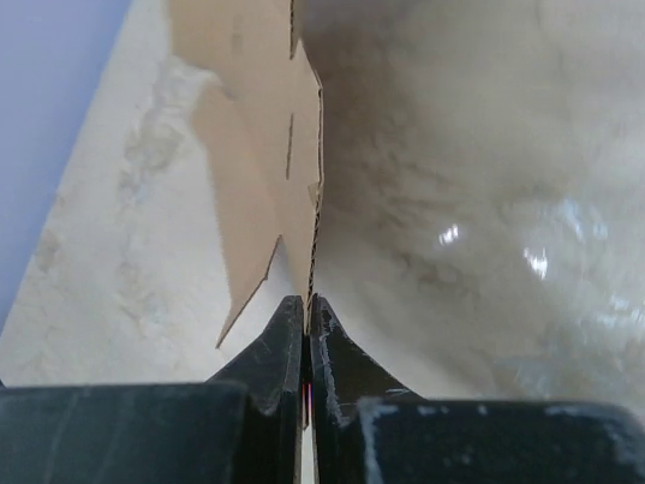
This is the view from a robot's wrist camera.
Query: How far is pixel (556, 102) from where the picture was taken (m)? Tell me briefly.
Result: The distance from the camera to pixel (556, 102) is 0.233 metres.
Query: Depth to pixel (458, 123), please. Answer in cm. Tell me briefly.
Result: Along the camera's viewing axis, pixel (458, 123) is 26.0 centimetres out.
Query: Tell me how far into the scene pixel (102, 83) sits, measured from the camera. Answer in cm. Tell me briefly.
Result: From where the picture was taken, pixel (102, 83) is about 50.0 centimetres away.
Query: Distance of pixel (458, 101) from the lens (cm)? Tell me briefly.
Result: Pixel (458, 101) appears at a camera distance of 26.3 centimetres.
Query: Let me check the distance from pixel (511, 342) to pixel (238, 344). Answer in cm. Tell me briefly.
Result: Going straight from pixel (511, 342) to pixel (238, 344) covers 17.4 centimetres.
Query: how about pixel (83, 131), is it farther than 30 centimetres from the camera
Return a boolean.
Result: true
